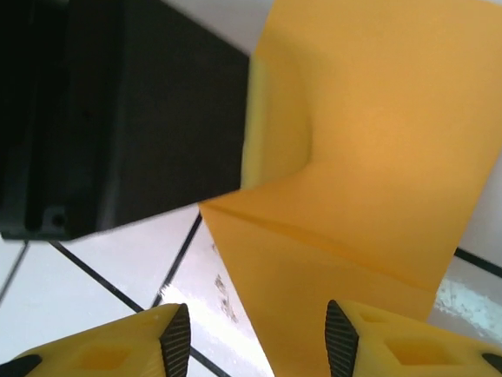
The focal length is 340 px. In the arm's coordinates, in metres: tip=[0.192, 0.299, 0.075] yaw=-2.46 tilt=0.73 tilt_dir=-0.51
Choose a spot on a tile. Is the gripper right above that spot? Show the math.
Tile: at (222, 334)
Going straight down, the gripper lands at: (300, 300)
Offset right in the picture ≈ -0.040 m
Offset up in the picture ≈ -0.018 m
Picture right, in the arm's axes = (cos(yaw), sin(yaw)) = (cos(-2.46), sin(-2.46)) = (-0.777, -0.630)
Picture up, in the arm's axes = (-sin(yaw), cos(yaw)) = (0.630, -0.777)
Move = offset right × picture right + offset up × picture up = -0.040 × (-0.777, -0.630) + (-0.018) × (0.630, -0.777) = (0.020, 0.039) m
Goal = tip + move = (0.192, 0.299) + (0.020, 0.039) = (0.212, 0.338) m
Length of the move = √(0.020² + 0.039²) = 0.044 m
Lined up (within 0.02 m)? 0.044 ≥ 0.02, so no
